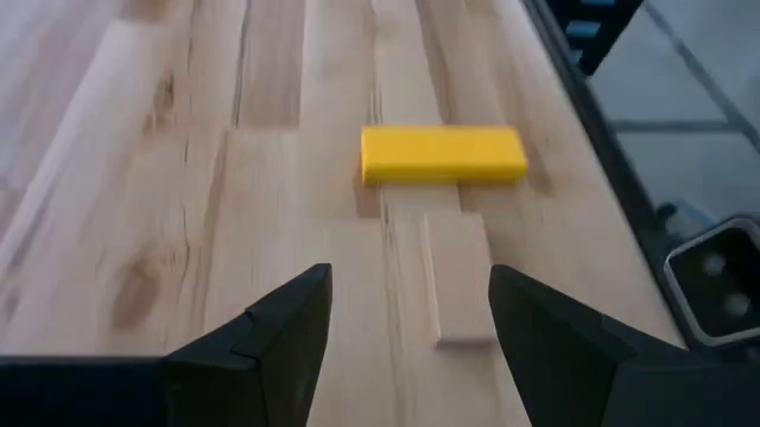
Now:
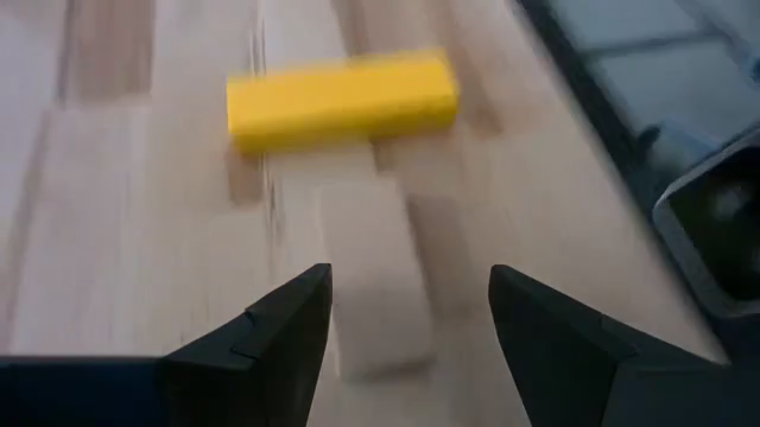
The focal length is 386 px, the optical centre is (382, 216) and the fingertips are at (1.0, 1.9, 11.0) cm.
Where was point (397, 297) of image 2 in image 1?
[476, 298]
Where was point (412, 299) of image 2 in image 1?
[487, 301]
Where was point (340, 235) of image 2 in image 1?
[439, 252]
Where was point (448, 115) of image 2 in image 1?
[516, 177]
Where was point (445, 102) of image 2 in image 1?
[514, 167]
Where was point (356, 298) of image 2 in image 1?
[448, 295]
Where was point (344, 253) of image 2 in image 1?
[441, 264]
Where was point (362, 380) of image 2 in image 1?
[445, 351]
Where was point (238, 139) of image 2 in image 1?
[368, 171]
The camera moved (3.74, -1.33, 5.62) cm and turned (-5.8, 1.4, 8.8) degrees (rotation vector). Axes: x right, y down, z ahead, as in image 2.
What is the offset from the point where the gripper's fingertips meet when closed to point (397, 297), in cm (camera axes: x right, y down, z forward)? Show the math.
Same point in image 1: (476, 298)
Lens distortion: small
With the camera's turn undone = (476, 298) rotated by (5.8, -1.4, -8.8) degrees = (473, 243)
Shift in x = 473 − 397 = 76 px
Pixels from centre = 473 − 382 = 91 px
Depth = (focal length × move right − pixels from centre × move ahead) / shift = (386 × 3.74 − 91 × 5.62) / 76 = (1443.64 − 511.42) / 76 = 932.22 / 76 = 12.3 cm
Right of the camera = (x − centre x) × depth / focal length = (397 − 382) × 12.3 / 386 = 0.5 cm
Down from the camera = (y − centre y) × depth / focal length = (297 − 216) × 12.3 / 386 = 2.6 cm
Offset = (right, down, depth) − fingertips = (0.5, 2.6, 12.3) − (1.0, 1.9, 11.0) = (-0.5, 0.7, 1.3) cm
Is that point where the fingertips would close? maybe
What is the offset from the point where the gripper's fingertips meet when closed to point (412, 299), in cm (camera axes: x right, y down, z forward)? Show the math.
Same point in image 1: (487, 301)
Lens distortion: small
With the camera's turn undone = (487, 301) rotated by (5.8, -1.4, -8.8) degrees = (484, 245)
Shift in x = 484 − 412 = 72 px
Pixels from centre = 484 − 382 = 102 px
Depth = (focal length × move right − pixels from centre × move ahead) / shift = (386 × 3.74 − 102 × 5.62) / 72 = (1443.64 − 573.24) / 72 = 870.4 / 72 = 12.1 cm
Right of the camera = (x − centre x) × depth / focal length = (412 − 382) × 12.1 / 386 = 0.9 cm
Down from the camera = (y − centre y) × depth / focal length = (299 − 216) × 12.1 / 386 = 2.6 cm
Offset = (right, down, depth) − fingertips = (0.9, 2.6, 12.1) − (1.0, 1.9, 11.0) = (-0.1, 0.7, 1.1) cm
Is that point where the fingertips would close? maybe
